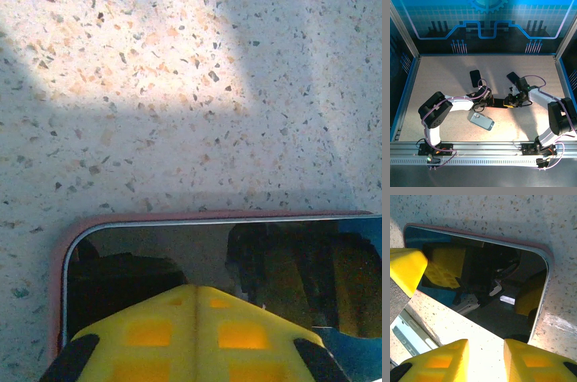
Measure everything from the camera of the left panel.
**Is the glossy black pink-cased phone at column 294, row 262 or is the pink case at column 57, row 262 the farther one from the camera?**
the glossy black pink-cased phone

**In terms of distance from the camera, does pixel column 291, row 209 exceed pixel column 196, row 195? Return a boolean.**
true

**Distance of the table at column 175, row 95 from the lens?**
roughly 112 millimeters

**When you look at this photo, can you tell me which of the two, pixel column 26, row 196 or pixel column 247, row 192, is positioned farther away from the camera that took it?**
pixel column 247, row 192

**In this picture, how far from the camera is pixel column 85, row 224?**
roughly 90 millimeters

